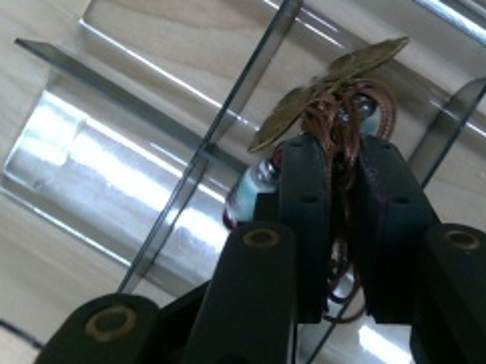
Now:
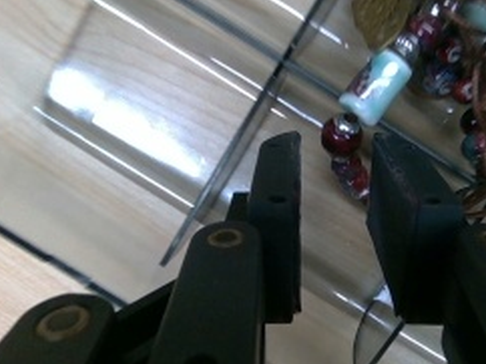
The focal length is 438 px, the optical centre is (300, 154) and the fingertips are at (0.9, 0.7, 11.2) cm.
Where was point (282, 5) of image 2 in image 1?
[204, 97]
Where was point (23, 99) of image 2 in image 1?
out of view
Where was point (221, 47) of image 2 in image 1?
[155, 130]
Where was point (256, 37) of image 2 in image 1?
[183, 123]
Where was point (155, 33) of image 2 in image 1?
[98, 118]
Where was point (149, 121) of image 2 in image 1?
[94, 191]
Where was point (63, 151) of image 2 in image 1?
[19, 218]
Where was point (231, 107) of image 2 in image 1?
[164, 180]
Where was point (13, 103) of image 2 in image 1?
out of view
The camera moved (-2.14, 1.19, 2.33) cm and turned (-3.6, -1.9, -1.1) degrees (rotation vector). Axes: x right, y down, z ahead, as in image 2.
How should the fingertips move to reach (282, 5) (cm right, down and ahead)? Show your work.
Match in image 1: (204, 97)
Lens distortion: small
With the camera's turn undone = (204, 97) rotated by (3.6, 1.9, 1.1) degrees = (220, 68)
Parallax in y = 68 - 5 = 63 px
Pixels from centre = 68 - 154 = -86 px
Depth = (focal length * move down - pixels from centre * move ahead) / parallax = (438 * 1.19 - (-86) * 2.33) / 63 = (521.22 - (-200.38)) / 63 = 721.6 / 63 = 11.5 cm
Right of the camera = (x - centre x) * depth / focal length = (282 - 300) * 11.5 / 438 = -0.5 cm
Down from the camera = (y - centre y) * depth / focal length = (5 - 154) * 11.5 / 438 = -3.9 cm
Offset = (right, down, depth) - fingertips = (-0.5, -3.9, 11.5) - (0.9, 0.7, 11.2) = (-1.4, -4.6, 0.3) cm
Is that point where the fingertips would close? no
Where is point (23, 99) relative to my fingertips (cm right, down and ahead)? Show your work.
Match in image 1: out of view, so can't triangulate
Depth: about 13.3 cm
Right of the camera = (x - centre x) * depth / focal length = (23 - 300) * 13.3 / 438 = -8.4 cm
Down from the camera = (y - centre y) * depth / focal length = (99 - 154) * 13.3 / 438 = -1.7 cm
Offset = (right, down, depth) - fingertips = (-8.4, -1.7, 13.3) - (0.9, 0.7, 11.2) = (-9.3, -2.4, 2.1) cm
Is that point where the fingertips would close? no
